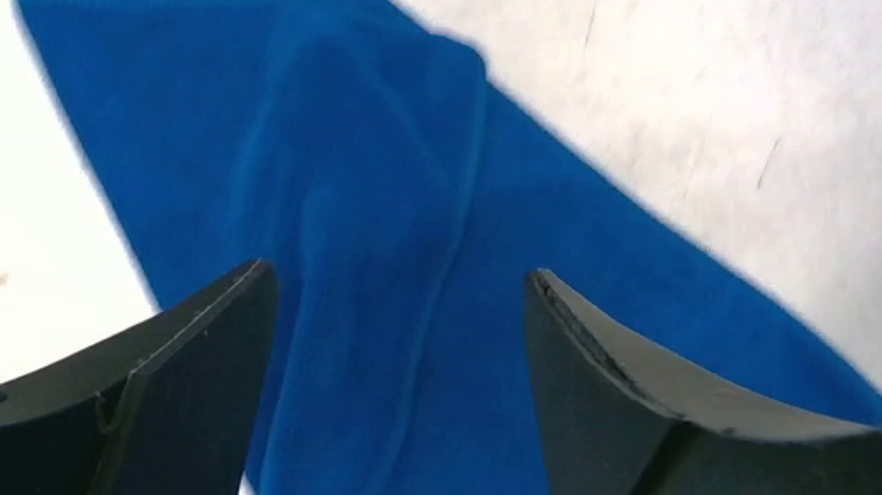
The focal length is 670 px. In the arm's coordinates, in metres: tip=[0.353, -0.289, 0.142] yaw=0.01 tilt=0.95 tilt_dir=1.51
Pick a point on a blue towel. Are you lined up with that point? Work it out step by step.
Blue towel: pixel (258, 107)
Where the gripper would land, going straight down: (379, 263)
Offset right in the image: about -0.051 m
Offset up in the image: about 0.063 m
Image right, in the arm's axes = (cos(yaw), sin(yaw)) = (cos(0.01), sin(0.01)) = (1.000, 0.010)
Image up, in the arm's axes = (-sin(yaw), cos(yaw)) = (-0.010, 1.000)
Move = offset right * image right + offset up * image up = -0.051 * (1.000, 0.010) + 0.063 * (-0.010, 1.000) = (-0.052, 0.062) m
New position = tip + move = (0.353, -0.289) + (-0.052, 0.062) = (0.301, -0.227) m
Distance to move = sqrt((-0.052)^2 + 0.062^2) = 0.081 m
Lined up (within 0.02 m)? 0.081 >= 0.02, so no
